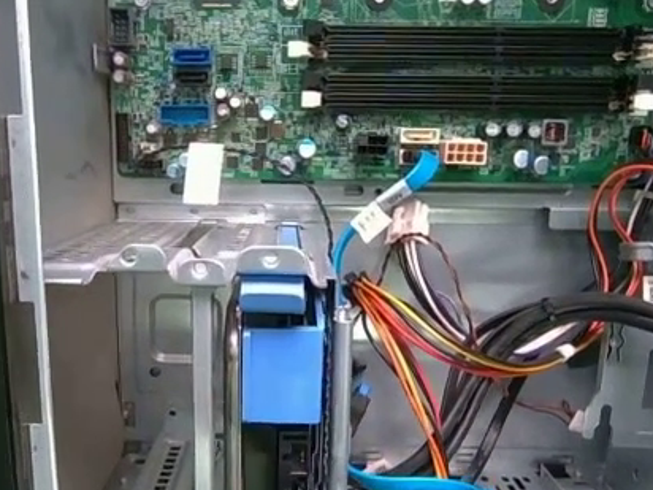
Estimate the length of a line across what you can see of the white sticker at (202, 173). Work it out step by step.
Real size ≈ 2.3 cm
Edges: (200, 203), (206, 143)
Size in pixels = √((206 - 200)² + (203 - 143)²) = 60 px
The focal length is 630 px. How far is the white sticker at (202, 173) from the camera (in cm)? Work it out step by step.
Distance = focal length · real size / size in pixels = 630 · 2.3 / 60 = 24.1 cm
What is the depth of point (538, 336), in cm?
26.5
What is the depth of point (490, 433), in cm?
31.6
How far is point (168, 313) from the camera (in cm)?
32.6
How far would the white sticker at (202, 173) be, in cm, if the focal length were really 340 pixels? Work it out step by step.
Distance = focal length · real size / size in pixels = 340 · 2.3 / 60 = 13.0 cm
